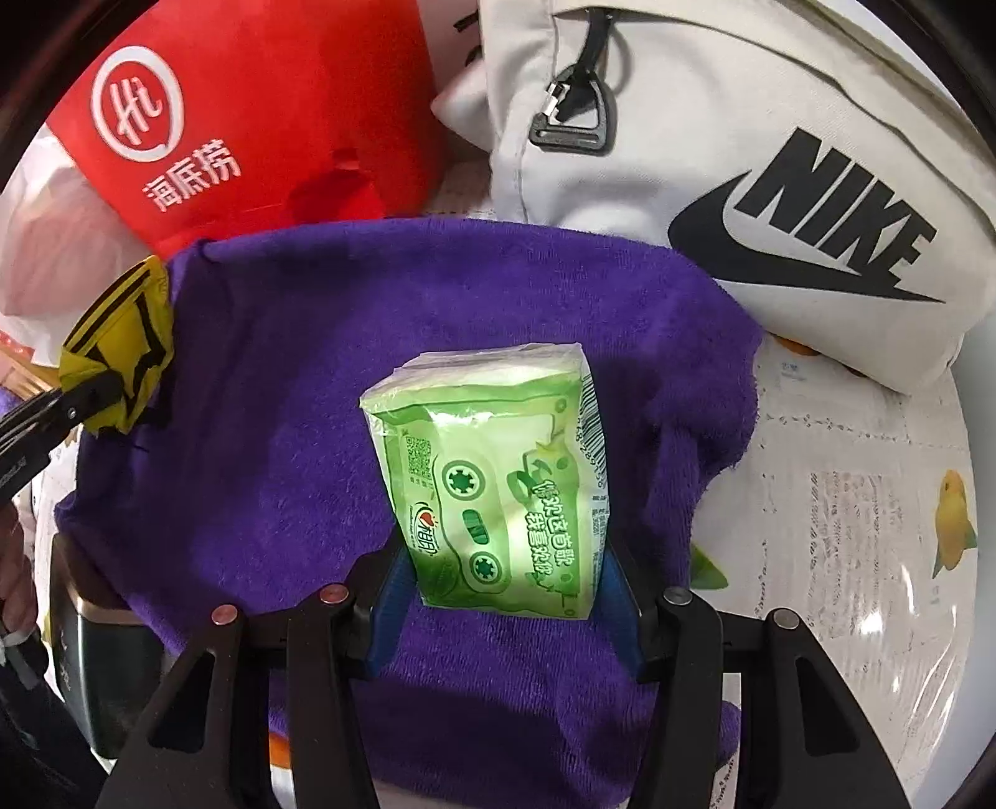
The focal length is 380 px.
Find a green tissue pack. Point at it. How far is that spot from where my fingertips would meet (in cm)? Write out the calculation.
Where the fingertips would meet: at (508, 529), depth: about 12.9 cm
Green tissue pack: at (498, 486), depth: about 8.6 cm
Forward = object depth - fingertip depth = 8.6 - 12.9 = -4.3 cm
Right of the fingertips: about -0.3 cm
Down from the fingertips: about -2.2 cm
Total distance = sqrt(forward^2 + right^2 + down^2) = sqrt((-4.3)^2 + (-0.3)^2 + (-2.2)^2) = 4.8 cm
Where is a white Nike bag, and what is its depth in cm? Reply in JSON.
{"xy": [778, 156], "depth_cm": 8.0}
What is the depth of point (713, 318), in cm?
12.1
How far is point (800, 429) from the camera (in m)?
0.136
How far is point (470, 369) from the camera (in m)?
0.090
